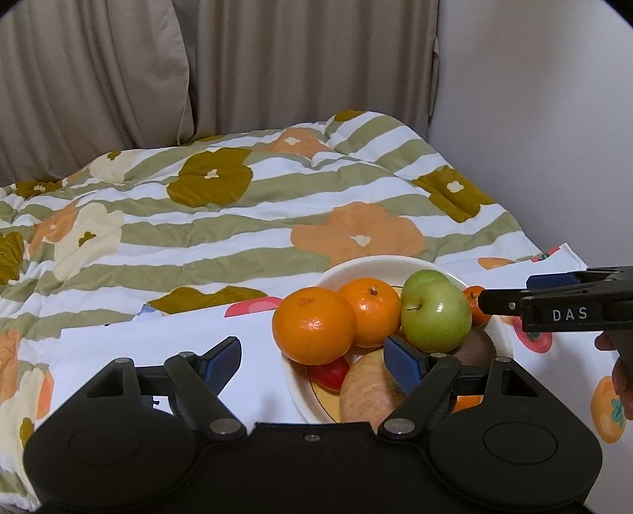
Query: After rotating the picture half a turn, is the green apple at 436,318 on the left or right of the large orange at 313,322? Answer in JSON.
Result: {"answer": "left"}
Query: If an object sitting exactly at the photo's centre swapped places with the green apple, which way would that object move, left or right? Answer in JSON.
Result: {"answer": "right"}
